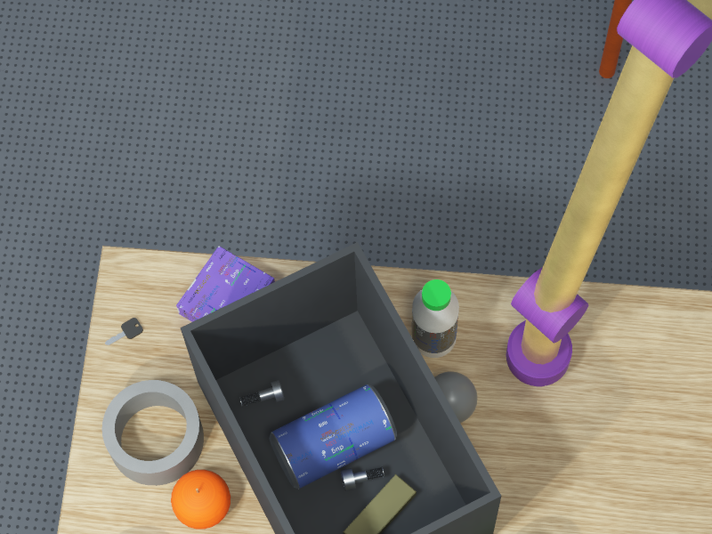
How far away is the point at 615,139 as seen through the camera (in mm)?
1467

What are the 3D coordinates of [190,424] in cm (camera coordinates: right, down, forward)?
(-17.4, 16.6, 182.7)

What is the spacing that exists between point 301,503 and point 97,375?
0.880 ft

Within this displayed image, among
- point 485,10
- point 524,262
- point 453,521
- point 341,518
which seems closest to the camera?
point 453,521

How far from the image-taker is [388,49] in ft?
10.165

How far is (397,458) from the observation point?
1855 millimetres

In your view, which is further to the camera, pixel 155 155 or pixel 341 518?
pixel 155 155

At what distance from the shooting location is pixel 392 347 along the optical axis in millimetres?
1813

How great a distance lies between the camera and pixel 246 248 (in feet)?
9.695

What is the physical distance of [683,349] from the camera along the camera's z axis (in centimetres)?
189.9

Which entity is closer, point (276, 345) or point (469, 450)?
point (469, 450)

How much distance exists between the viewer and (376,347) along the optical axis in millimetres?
1904

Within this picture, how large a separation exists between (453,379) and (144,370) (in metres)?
0.341

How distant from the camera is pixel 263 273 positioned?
1913mm

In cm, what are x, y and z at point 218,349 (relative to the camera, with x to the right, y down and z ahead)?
(-14.4, 8.6, 181.8)

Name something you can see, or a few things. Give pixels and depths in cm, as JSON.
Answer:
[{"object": "can", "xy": [333, 436], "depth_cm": 179.8}, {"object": "bottle", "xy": [434, 319], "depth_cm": 180.8}]

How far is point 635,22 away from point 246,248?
65.46 inches

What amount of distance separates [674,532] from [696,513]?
0.032 metres
